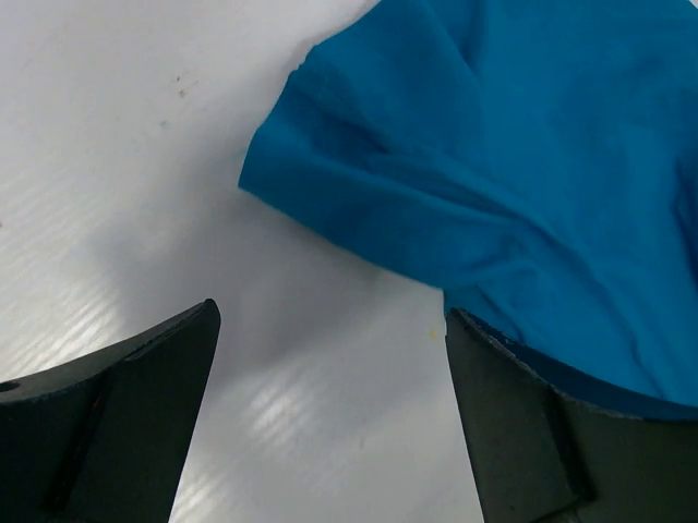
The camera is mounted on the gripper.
What's the z-distance of the surface at (461,47) from the camera in cm? Leave out the unit.
19.4
What's the z-distance of the surface at (582,303) from the camera in cm? Leave out the unit.
22.1
What's the z-distance of the surface at (218,244) from the camera in cm? Leave out the unit.
17.0
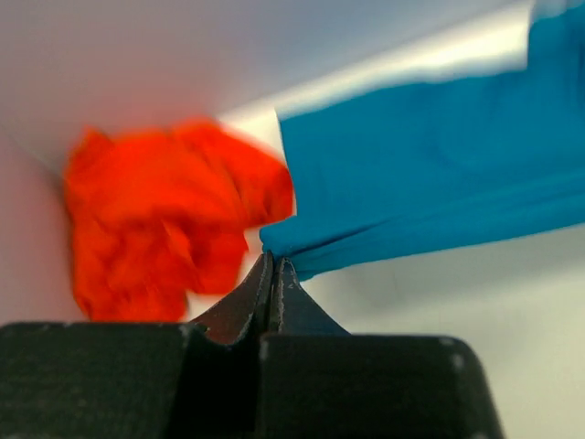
What's the z-distance of the surface at (62,119) from the camera in cm? Leave out the unit.
37.4
What's the z-distance of the surface at (219,148) from the camera in cm? Leave out the unit.
43.2
What's the z-distance of the surface at (93,230) from the camera in cm? Leave out the unit.
38.1
